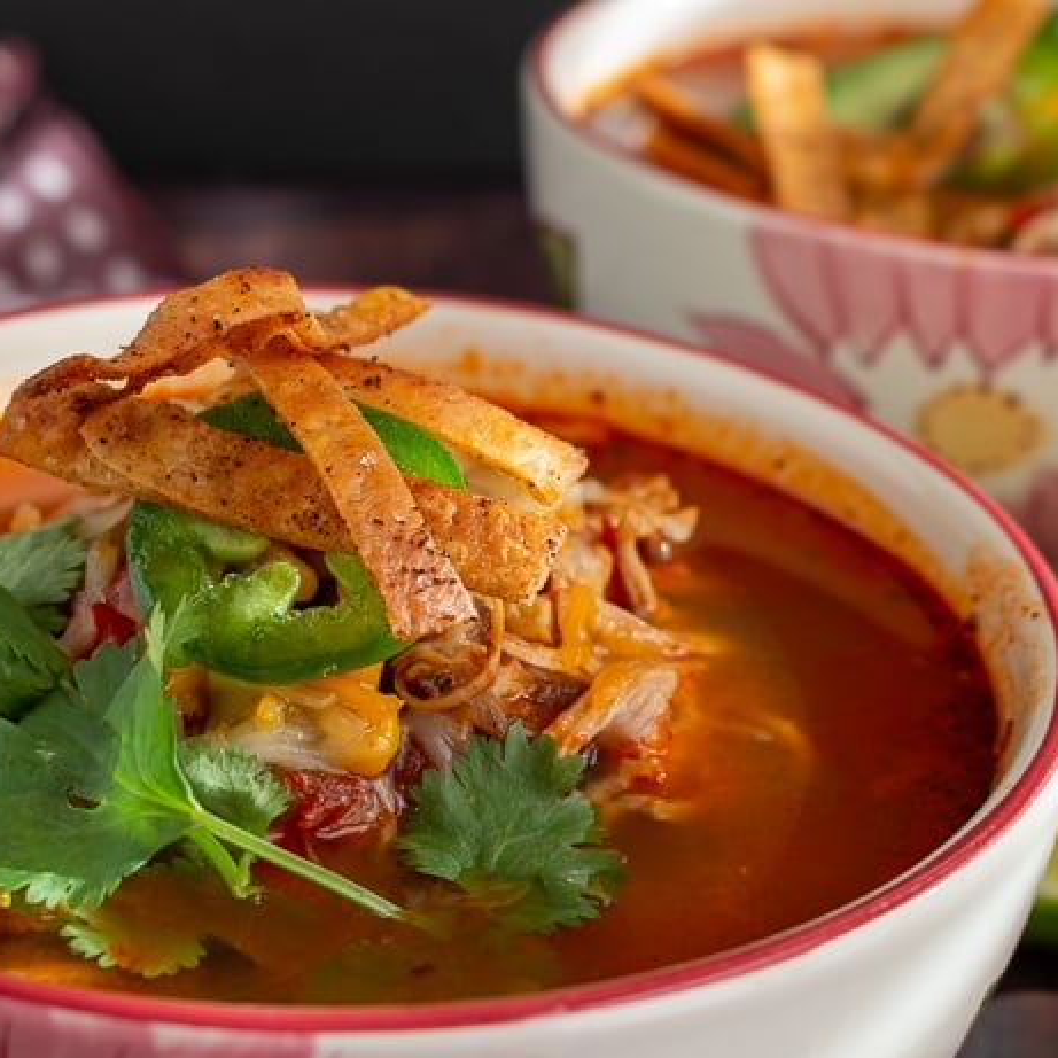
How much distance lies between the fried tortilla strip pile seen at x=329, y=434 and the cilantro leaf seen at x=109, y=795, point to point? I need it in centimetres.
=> Best guess: 4.1 cm.
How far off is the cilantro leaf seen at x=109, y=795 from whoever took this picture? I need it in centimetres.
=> 31.9 cm, roughly.
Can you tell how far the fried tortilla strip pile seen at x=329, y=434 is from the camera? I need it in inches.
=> The fried tortilla strip pile seen at x=329, y=434 sits about 13.0 in away.
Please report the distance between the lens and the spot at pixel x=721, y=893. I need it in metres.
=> Its depth is about 0.335 m.
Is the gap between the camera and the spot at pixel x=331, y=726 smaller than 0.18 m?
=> No.
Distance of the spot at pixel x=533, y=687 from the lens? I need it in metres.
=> The depth is 0.354 m.
